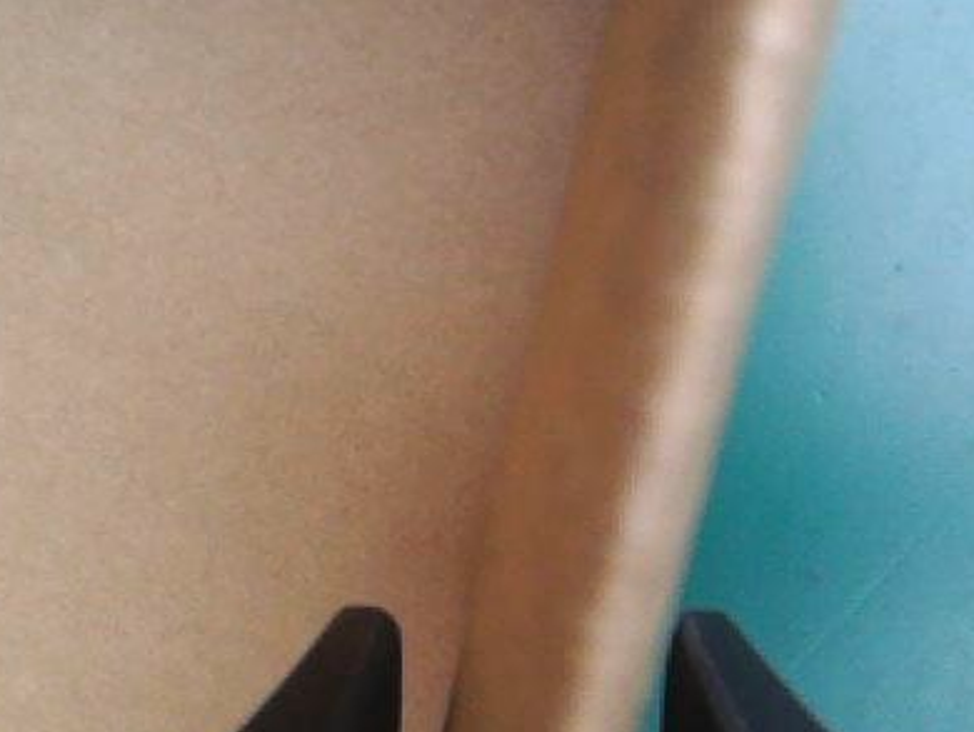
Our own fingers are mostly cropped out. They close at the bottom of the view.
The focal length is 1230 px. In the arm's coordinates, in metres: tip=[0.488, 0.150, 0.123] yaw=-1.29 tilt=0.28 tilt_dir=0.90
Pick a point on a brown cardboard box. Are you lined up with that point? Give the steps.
Brown cardboard box: at (178, 316)
Where the gripper would land: (579, 587)
Offset right in the image ≈ -0.052 m
Offset up in the image ≈ 0.034 m
Image right, in the arm's axes = (cos(yaw), sin(yaw)) = (cos(-1.29), sin(-1.29)) = (0.277, -0.961)
Image up, in the arm's axes = (-sin(yaw), cos(yaw)) = (0.961, 0.277)
Move = offset right × image right + offset up × image up = -0.052 × (0.277, -0.961) + 0.034 × (0.961, 0.277) = (0.018, 0.059) m
Goal = tip + move = (0.488, 0.150) + (0.018, 0.059) = (0.506, 0.209) m
Length of the move = √(0.018² + 0.059²) = 0.062 m
Lined up (within 0.02 m)? 0.062 ≥ 0.02, so no
